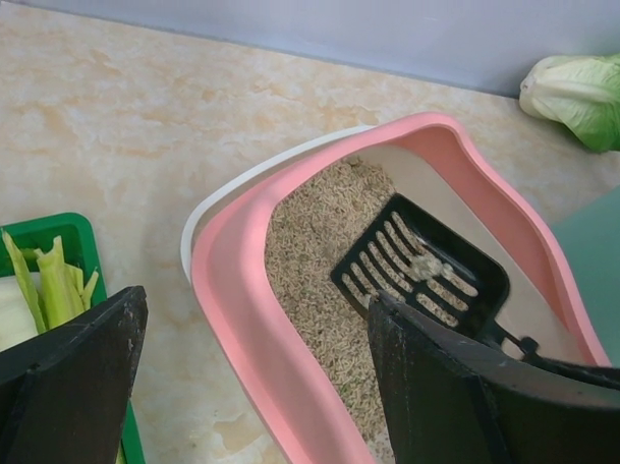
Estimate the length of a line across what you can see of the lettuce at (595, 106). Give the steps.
Physical size ~ 12.4 cm
Endpoints: (592, 56), (598, 152)
Size in the image = sqrt((598 - 592)**2 + (152 - 56)**2) = 96 px
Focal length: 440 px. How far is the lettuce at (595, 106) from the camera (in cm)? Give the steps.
Distance = focal length * physical size / size in the image = 440 * 12.4 / 96 = 56.8 cm
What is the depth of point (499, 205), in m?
0.38
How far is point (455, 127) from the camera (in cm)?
35.0
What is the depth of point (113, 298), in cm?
13.1
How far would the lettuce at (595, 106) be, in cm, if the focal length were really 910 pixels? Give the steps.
Distance = focal length * physical size / size in the image = 910 * 12.4 / 96 = 117.5 cm
